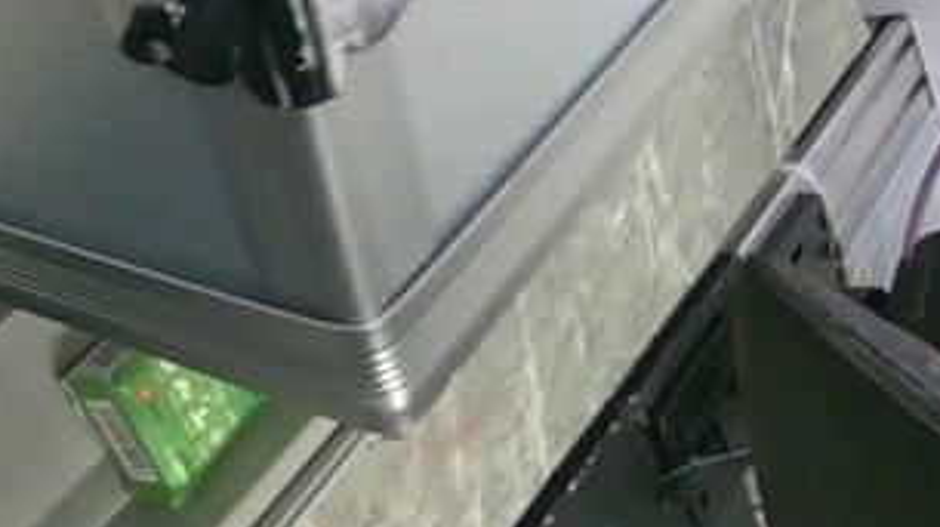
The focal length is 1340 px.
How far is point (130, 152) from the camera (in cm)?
10.1
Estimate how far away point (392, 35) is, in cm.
9.5
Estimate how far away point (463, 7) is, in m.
0.103
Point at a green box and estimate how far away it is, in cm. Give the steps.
Position in the image: (164, 414)
Edge pixels: (86, 358), (214, 459)
Apparent size = √((214 − 86)² + (459 − 358)²) = 163 px
Real size ≈ 3.6 cm
Distance = focal length × real size ÷ apparent size = 1340 × 3.6 ÷ 163 = 29.6 cm
